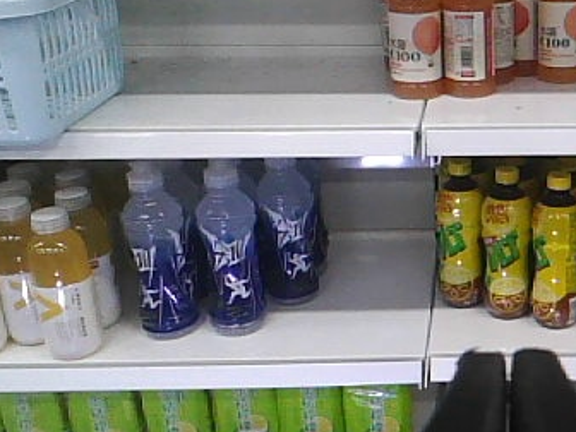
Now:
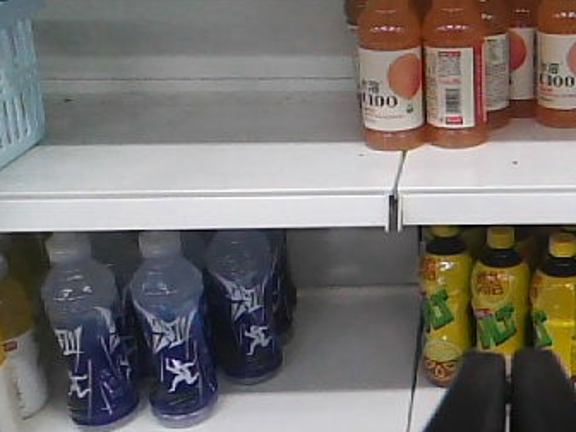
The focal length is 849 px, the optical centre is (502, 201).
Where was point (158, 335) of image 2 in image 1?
[219, 254]
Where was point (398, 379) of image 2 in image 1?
[418, 302]
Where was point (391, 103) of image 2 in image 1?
[415, 58]
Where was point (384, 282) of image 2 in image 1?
[404, 227]
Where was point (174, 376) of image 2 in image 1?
[231, 291]
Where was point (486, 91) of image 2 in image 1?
[494, 50]
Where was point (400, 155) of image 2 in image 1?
[422, 102]
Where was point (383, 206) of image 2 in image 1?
[409, 140]
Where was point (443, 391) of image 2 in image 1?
[457, 311]
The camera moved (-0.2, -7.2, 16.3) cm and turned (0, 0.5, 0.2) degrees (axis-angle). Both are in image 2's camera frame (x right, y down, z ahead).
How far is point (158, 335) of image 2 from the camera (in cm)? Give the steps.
In image 1: (219, 254)
Lens distortion: small
With the camera's turn undone = (219, 254) rotated by (0, -0.5, -0.2) degrees = (211, 255)
Shift in y = 255 - 335 = -80 px
Pixels from centre = 255 - 201 = 54 px
Depth = (focal length · move down - pixels from centre · move ahead) / shift = (849 · (-7.2) - 54 · 16.3) / (-80) = (-6112.8 - 880.2) / (-80) = -6993 / (-80) = 87.4 cm
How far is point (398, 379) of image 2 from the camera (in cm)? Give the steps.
In image 1: (418, 302)
Lens distortion: small
With the camera's turn undone = (418, 302) rotated by (0, -0.5, -0.2) degrees = (411, 302)
Shift in y = 302 - 379 = -77 px
Pixels from centre = 302 - 201 = 101 px
Depth = (focal length · move down - pixels from centre · move ahead) / shift = (849 · (-7.2) - 101 · 16.3) / (-77) = (-6112.8 - 1646.3) / (-77) = -7759.1 / (-77) = 100.8 cm
